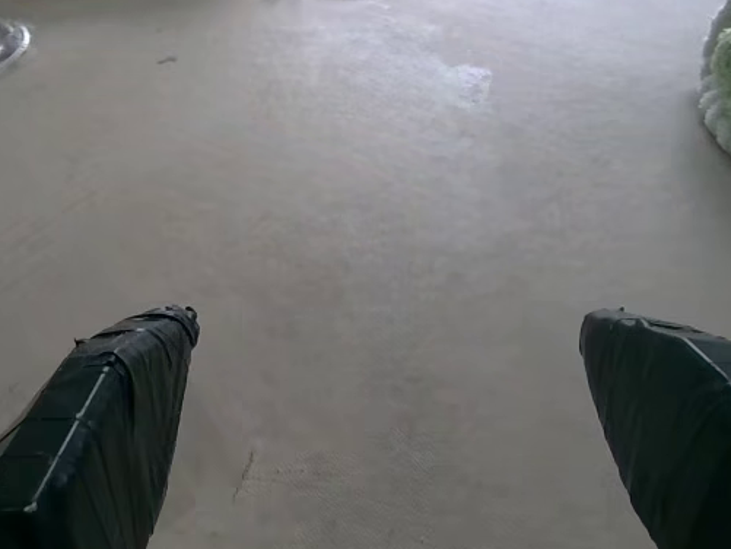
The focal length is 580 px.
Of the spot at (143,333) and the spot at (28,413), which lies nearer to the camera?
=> spot at (28,413)
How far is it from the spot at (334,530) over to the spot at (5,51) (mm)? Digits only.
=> 289
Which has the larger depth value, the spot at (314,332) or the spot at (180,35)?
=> spot at (180,35)
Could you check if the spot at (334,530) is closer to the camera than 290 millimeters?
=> Yep.
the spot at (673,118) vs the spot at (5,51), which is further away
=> spot at (5,51)
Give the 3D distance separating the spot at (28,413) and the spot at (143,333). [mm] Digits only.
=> 23
